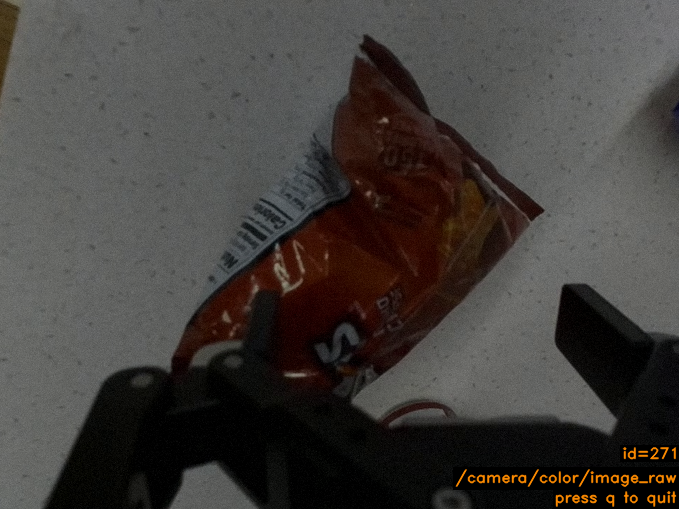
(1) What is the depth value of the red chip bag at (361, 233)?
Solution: 14.8 cm
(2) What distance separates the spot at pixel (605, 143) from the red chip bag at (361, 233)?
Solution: 15.3 cm
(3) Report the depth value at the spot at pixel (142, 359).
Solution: 23.7 cm
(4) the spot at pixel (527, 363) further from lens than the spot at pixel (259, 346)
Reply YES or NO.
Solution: YES
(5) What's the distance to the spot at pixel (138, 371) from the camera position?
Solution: 10.7 cm
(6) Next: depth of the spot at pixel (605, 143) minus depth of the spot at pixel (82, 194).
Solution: 4.6 cm
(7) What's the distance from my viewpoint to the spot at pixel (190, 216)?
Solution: 20.8 cm
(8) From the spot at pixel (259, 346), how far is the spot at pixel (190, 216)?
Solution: 10.0 cm
